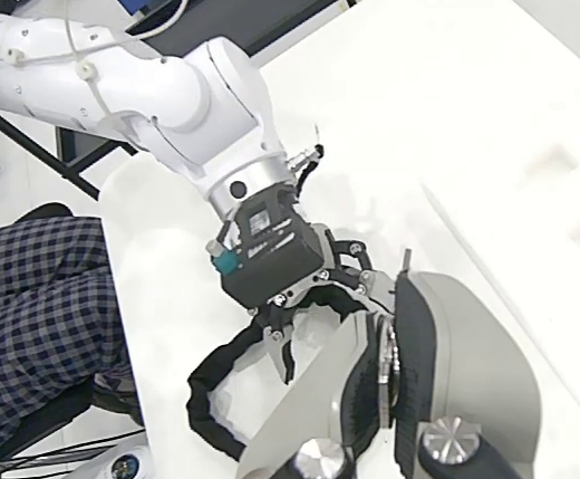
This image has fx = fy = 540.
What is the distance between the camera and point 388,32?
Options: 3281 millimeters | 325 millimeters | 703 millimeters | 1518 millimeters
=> 703 millimeters
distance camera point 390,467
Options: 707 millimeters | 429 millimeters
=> 429 millimeters
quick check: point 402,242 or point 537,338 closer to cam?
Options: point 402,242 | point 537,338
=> point 537,338
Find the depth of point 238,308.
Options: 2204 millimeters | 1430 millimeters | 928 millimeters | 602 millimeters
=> 602 millimeters
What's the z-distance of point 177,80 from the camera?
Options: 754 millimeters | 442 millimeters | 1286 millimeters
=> 442 millimeters
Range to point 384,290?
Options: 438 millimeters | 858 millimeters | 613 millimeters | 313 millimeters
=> 438 millimeters
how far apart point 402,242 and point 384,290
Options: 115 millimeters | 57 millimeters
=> 115 millimeters
